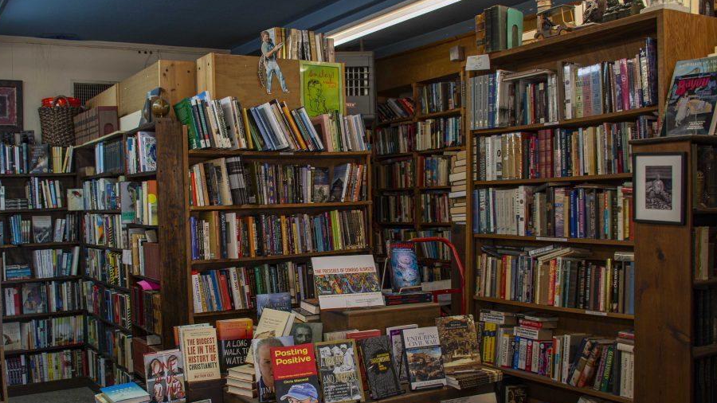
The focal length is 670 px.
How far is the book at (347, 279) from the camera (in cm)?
322.5
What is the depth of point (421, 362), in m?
2.852
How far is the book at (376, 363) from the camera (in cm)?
274.8
